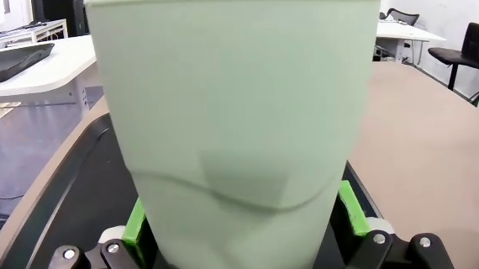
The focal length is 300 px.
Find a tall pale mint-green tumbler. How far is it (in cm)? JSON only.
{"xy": [235, 79], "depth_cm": 6.0}
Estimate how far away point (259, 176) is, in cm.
7.1
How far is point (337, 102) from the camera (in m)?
0.068
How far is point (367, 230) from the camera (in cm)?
9.8
